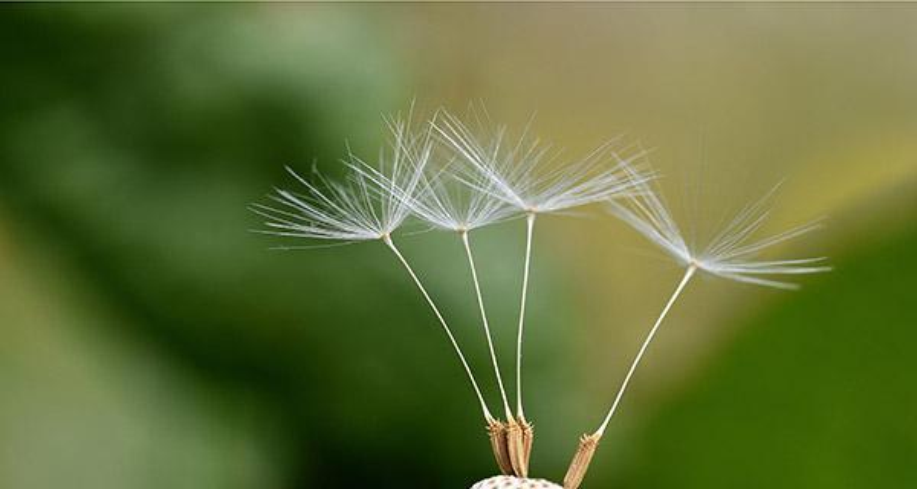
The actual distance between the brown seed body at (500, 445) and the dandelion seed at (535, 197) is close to 1.6 cm.
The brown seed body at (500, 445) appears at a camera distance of 9.2 cm.
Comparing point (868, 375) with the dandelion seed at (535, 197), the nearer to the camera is the dandelion seed at (535, 197).
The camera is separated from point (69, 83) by 12.9 cm.
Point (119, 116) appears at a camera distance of 12.9 cm.
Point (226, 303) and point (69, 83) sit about 1.8 cm from each other.
